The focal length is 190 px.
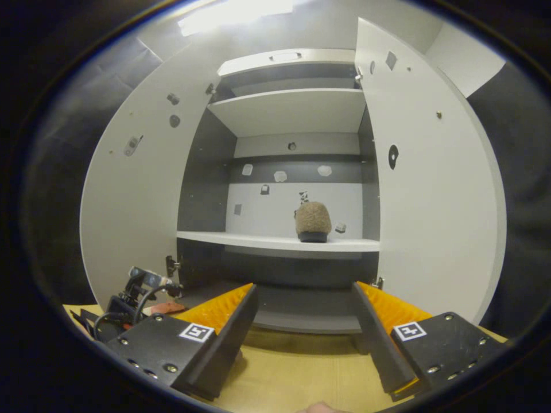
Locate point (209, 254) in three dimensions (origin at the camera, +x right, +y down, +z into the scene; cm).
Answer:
(-21.6, 17.0, 54.8)

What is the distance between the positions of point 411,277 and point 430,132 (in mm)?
186

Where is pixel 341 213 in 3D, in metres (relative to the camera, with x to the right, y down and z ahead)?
(0.214, 0.024, 0.574)

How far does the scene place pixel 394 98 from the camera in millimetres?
188

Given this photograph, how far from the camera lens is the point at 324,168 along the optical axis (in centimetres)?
61.2

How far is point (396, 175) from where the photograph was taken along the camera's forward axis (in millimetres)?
222

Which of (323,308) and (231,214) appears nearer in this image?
(323,308)

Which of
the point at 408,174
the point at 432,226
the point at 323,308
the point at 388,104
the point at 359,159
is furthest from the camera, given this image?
the point at 359,159

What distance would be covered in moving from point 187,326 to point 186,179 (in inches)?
18.30

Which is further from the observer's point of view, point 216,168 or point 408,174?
point 216,168

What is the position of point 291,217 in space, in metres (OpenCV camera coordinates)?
(0.053, 0.041, 0.619)

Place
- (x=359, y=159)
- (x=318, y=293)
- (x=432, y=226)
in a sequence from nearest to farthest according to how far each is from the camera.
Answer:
1. (x=432, y=226)
2. (x=318, y=293)
3. (x=359, y=159)

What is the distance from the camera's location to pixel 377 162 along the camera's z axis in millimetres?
309

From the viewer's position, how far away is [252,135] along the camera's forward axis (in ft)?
2.322

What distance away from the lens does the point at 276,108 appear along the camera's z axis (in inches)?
20.31

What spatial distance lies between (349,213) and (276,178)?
291 mm

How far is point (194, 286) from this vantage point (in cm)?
45.2

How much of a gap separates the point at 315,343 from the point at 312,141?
2.449 ft

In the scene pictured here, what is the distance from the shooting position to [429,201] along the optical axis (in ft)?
0.448

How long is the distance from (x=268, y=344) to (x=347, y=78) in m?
0.971

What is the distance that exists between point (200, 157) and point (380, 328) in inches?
23.01

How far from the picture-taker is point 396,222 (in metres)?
0.221
